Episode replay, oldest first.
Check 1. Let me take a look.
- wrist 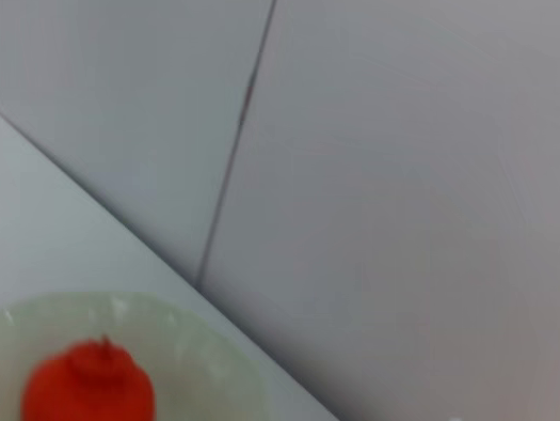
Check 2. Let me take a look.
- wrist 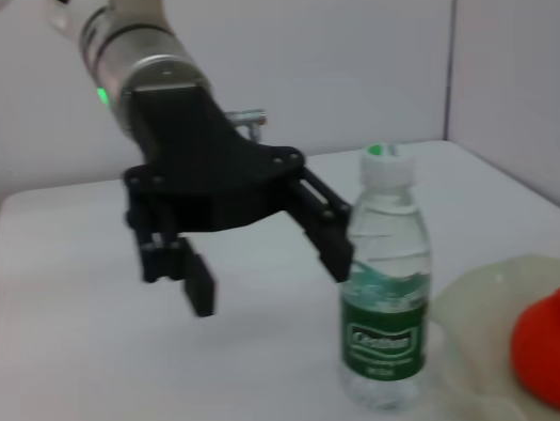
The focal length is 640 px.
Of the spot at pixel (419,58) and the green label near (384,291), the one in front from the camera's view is the green label near (384,291).
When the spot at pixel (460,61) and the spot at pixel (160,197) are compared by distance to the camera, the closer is the spot at pixel (160,197).
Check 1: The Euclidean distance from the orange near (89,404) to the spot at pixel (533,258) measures 30.3 centimeters.
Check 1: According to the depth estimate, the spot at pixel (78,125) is 72.6 centimeters from the camera.
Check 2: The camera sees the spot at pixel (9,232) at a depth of 69.7 centimeters.
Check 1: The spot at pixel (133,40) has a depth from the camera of 63.5 centimeters.
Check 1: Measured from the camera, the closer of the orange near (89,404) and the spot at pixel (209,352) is the orange near (89,404).
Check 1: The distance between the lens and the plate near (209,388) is 49.3 centimeters.
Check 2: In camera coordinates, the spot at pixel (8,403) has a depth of 45.4 centimeters.
